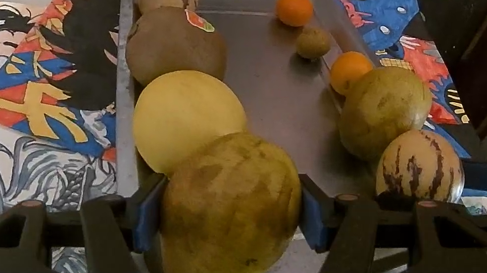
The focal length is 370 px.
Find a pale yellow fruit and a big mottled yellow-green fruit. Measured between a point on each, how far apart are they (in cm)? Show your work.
Pale yellow fruit: at (189, 123), depth ≈ 15.7 cm
Big mottled yellow-green fruit: at (231, 205), depth ≈ 11.2 cm
Difference in the image plane ≈ 2.8 cm
Depth difference = 15.7 - 11.2 = 4.5 cm
Total distance = √(difference in the image plane² + depth difference²) = √(2.8² + 4.5²) = 5.3 cm
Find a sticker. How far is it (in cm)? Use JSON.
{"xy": [200, 21], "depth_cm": 21.3}
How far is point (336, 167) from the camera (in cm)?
21.3
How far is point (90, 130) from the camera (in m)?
0.193
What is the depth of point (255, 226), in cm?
11.1
